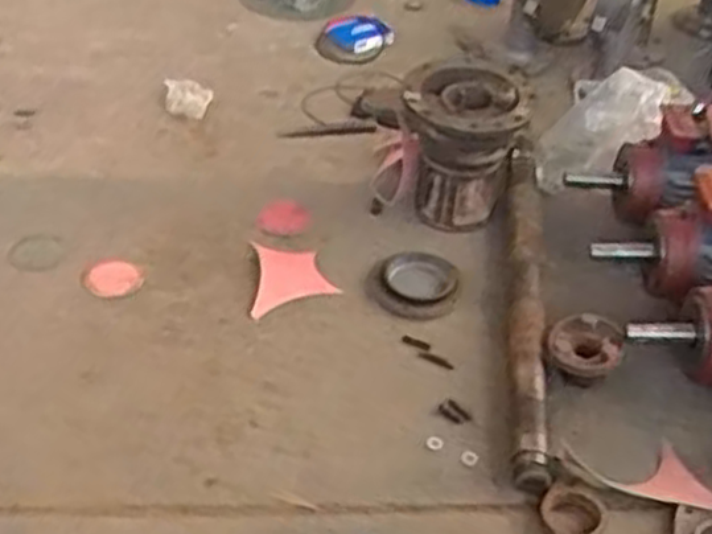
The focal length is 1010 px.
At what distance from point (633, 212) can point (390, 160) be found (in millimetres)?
471

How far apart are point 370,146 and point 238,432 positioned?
28.86 inches

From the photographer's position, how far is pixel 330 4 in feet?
7.880

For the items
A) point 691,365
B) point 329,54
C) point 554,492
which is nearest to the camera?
point 554,492

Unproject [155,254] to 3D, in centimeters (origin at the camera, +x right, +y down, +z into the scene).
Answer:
(-34.0, -2.1, 172.2)

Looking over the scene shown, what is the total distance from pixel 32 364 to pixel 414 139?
775 millimetres

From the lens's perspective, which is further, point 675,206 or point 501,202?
point 501,202

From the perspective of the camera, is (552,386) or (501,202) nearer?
(552,386)

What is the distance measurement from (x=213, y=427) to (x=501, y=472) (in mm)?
429

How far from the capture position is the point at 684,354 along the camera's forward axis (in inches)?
62.83

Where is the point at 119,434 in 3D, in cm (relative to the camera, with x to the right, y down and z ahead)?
(-34.1, 24.1, 146.8)

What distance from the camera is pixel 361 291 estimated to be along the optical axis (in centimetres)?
173.9

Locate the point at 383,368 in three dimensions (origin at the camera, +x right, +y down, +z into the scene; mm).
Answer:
(45, 164, 1639)

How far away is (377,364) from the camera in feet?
5.389

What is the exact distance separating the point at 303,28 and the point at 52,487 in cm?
123.2

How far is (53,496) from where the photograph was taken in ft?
4.633

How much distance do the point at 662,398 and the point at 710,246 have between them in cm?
29.6

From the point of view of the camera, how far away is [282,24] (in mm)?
2279

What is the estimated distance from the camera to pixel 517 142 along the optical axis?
193.5cm

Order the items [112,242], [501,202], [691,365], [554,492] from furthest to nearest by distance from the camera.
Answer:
[501,202] > [112,242] > [691,365] > [554,492]

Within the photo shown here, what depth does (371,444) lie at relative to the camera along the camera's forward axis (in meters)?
1.508

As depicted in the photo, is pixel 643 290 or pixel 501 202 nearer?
pixel 643 290

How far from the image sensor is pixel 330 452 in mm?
1489
